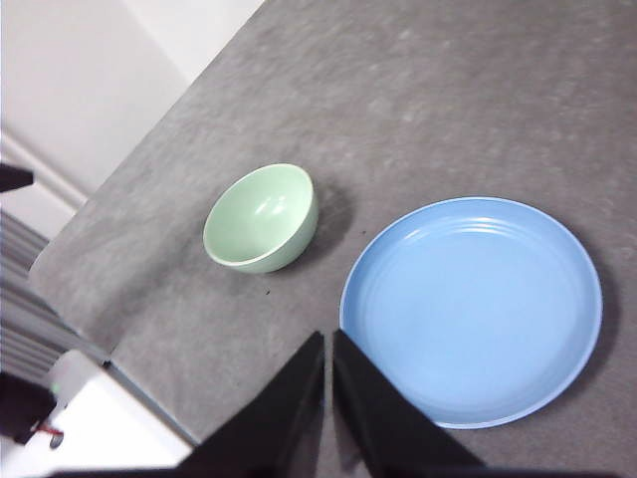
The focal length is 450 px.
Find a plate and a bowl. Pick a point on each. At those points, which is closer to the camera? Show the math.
Plate: pixel (472, 301), depth: about 37.1 cm
Bowl: pixel (260, 226), depth: about 54.3 cm
Depths: 37.1 < 54.3
Closer to the camera: plate
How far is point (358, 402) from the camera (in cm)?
8.3
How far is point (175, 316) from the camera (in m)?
0.519
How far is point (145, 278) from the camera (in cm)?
58.4
